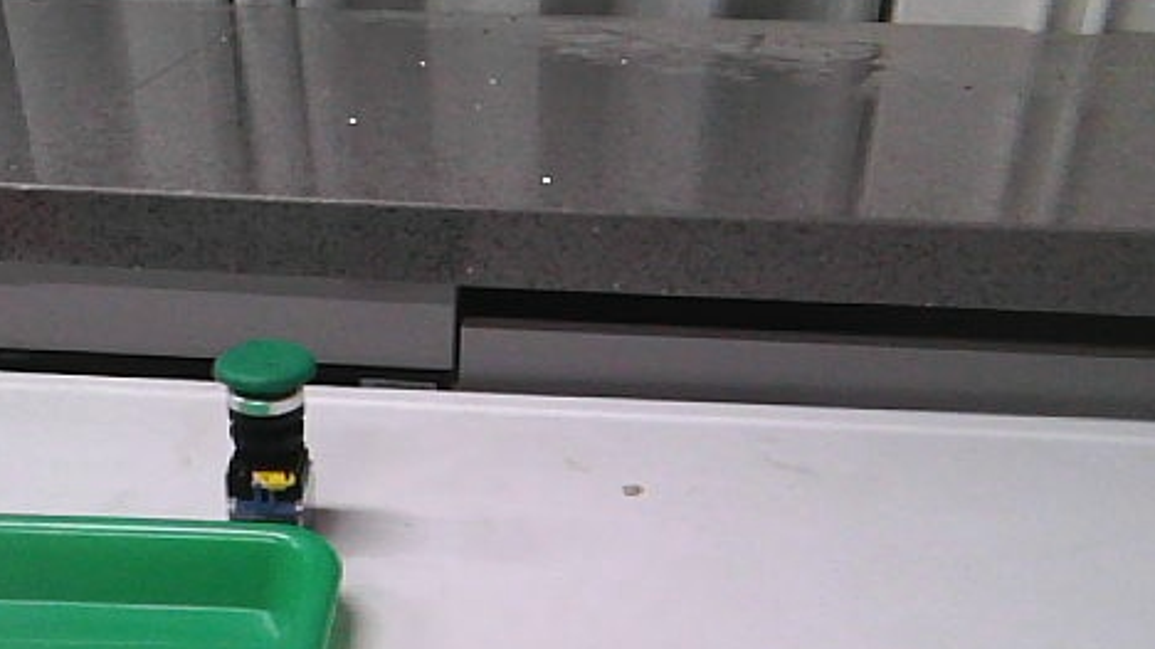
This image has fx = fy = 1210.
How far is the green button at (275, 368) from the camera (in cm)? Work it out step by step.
Actual span ≈ 3.6 cm
Edges: (215, 368), (314, 368)
Span in pixels = 314 − 215 = 99 px
Depth = focal length × actual span ÷ span in pixels = 1210 × 3.6 ÷ 99 = 44.0 cm
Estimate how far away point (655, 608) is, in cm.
44.9
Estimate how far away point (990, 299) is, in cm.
56.2
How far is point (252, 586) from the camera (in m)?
0.440
